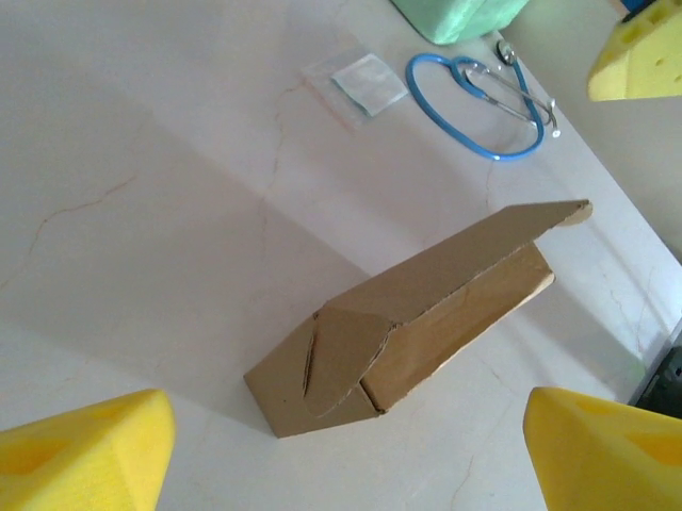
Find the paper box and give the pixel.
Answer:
[416,319]

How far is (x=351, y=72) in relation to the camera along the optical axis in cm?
48.3

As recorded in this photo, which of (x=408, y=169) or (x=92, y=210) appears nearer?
(x=92, y=210)

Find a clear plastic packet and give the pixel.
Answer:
(357, 85)

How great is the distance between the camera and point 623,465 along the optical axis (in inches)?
2.46

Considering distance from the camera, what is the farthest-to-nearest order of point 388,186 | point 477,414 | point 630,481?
1. point 388,186
2. point 477,414
3. point 630,481

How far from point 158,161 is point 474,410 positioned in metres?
0.344

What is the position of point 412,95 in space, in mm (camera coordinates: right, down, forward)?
(88, -197, 516)

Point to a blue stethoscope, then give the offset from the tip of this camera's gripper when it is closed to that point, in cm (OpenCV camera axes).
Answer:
(484,106), offset (19.5, -23.9, 48.2)

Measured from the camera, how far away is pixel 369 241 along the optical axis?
0.398 metres

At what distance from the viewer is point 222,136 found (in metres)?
0.378

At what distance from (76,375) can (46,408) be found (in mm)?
23

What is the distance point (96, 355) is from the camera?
269mm

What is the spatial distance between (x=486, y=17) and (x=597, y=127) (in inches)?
10.46

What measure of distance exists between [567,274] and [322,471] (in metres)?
0.374

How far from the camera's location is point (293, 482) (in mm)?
285

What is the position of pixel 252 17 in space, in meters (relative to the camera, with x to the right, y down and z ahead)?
(-0.099, -0.262, 0.459)

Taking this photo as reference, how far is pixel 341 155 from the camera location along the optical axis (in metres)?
0.428

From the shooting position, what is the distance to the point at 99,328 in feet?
0.903

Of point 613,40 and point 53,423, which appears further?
point 613,40
